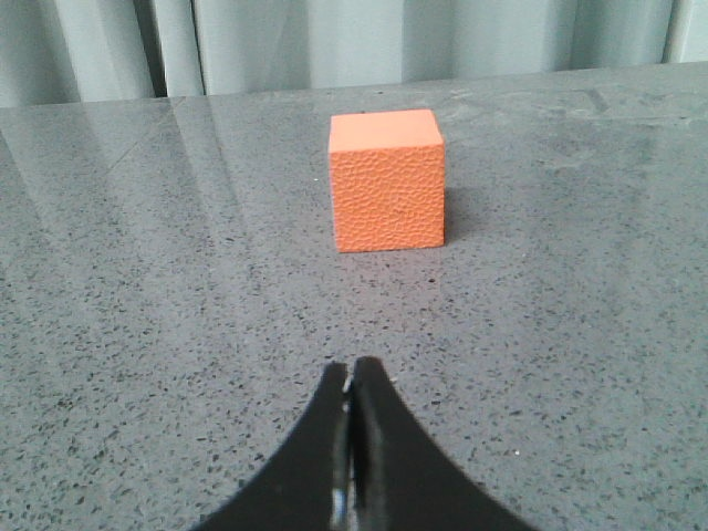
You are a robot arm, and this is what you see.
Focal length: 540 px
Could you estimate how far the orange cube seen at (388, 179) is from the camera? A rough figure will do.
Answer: 28 cm, roughly.
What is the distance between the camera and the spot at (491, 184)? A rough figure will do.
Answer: About 37 cm from the camera.
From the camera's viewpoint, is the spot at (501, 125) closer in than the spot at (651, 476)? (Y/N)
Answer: N
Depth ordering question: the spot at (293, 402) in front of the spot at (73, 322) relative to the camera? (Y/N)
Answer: Y
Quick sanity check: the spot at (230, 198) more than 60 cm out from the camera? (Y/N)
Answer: N
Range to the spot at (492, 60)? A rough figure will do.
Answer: 63 cm from the camera.
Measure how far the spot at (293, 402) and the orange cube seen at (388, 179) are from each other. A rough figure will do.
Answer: Looks like 13 cm.
